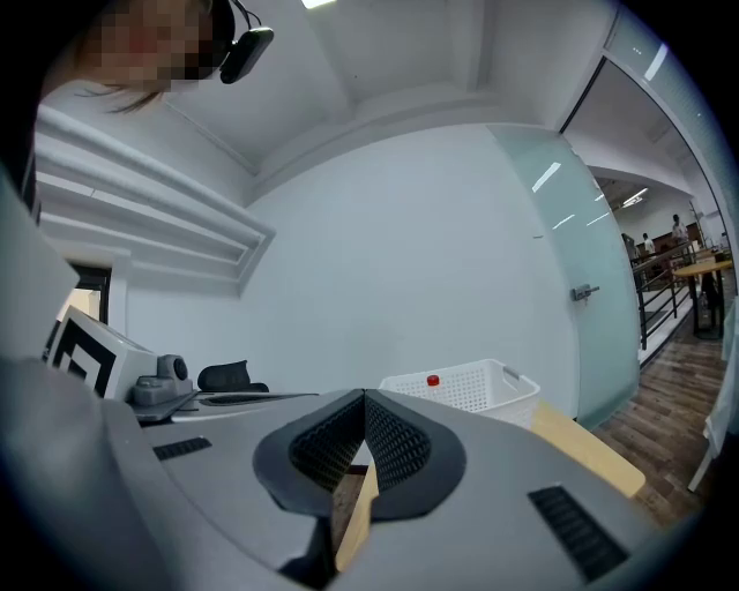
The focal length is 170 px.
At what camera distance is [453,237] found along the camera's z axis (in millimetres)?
938

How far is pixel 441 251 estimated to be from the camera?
0.95 meters

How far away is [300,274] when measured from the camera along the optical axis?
117.2cm

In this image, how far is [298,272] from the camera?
1177mm

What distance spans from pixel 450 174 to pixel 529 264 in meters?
0.76

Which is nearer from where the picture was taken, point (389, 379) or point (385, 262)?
point (389, 379)

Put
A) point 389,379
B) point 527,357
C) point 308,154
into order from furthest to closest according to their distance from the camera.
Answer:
point 308,154 → point 527,357 → point 389,379

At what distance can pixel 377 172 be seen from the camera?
3.539 feet

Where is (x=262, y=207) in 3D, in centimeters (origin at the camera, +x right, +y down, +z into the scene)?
(-94.8, -83.2, 132.9)

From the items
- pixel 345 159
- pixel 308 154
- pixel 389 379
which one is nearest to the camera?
pixel 389 379

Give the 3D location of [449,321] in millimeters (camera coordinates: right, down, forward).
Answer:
(454, 122, 920)

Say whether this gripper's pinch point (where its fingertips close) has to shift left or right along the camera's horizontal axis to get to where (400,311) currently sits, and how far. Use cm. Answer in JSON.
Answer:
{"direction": "right", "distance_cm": 19.0}

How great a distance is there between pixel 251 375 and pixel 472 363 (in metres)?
1.59

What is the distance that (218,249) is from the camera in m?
1.16

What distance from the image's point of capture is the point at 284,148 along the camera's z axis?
1.45 meters

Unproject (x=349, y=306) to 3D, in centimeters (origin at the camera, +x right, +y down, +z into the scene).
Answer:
(-11.7, 4.3, 107.0)

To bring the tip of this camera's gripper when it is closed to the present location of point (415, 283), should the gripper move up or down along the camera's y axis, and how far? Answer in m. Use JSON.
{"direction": "up", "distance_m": 0.146}

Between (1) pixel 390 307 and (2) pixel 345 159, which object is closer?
(1) pixel 390 307

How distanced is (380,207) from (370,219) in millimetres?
110

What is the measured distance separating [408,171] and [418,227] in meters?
0.45

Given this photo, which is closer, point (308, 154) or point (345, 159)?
point (345, 159)

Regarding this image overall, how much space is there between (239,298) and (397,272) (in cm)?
133.6

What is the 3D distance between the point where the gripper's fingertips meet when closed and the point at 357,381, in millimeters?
1033

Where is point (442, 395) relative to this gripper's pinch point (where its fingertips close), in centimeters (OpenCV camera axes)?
(24.1, 24.8, 38.0)

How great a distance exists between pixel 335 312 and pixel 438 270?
2.191 ft

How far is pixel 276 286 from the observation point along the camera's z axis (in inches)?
48.07

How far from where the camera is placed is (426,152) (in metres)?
1.00
